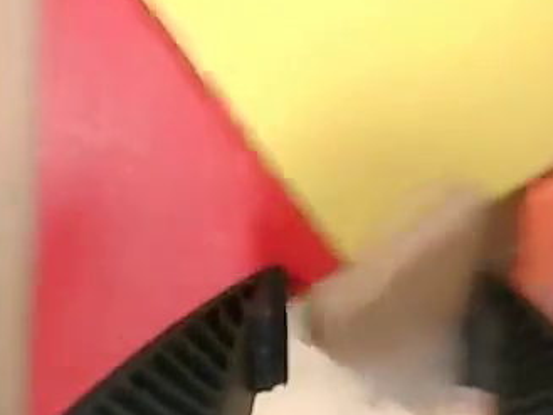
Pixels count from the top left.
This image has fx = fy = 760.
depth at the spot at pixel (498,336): 11.0 cm.
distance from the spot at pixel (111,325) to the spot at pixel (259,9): 6.2 cm.
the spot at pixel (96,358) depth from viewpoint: 14.2 cm.
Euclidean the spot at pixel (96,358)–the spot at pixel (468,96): 8.0 cm.
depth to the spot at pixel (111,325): 13.8 cm.
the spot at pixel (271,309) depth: 11.7 cm.
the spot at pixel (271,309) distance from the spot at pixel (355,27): 4.4 cm.
